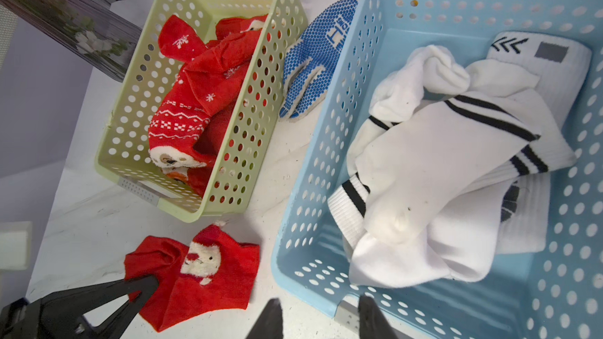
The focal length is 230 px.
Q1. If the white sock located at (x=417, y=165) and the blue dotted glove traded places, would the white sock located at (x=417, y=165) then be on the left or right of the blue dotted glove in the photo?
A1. Left

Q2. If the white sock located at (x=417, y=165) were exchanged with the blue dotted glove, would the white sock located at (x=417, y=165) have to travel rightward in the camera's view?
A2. No

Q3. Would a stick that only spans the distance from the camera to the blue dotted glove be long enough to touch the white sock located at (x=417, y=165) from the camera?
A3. Yes

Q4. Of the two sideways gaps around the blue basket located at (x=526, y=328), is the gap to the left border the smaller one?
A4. No

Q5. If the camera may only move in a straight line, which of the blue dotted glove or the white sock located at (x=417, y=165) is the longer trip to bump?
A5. The blue dotted glove

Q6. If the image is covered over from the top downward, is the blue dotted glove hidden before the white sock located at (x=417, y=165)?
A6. Yes

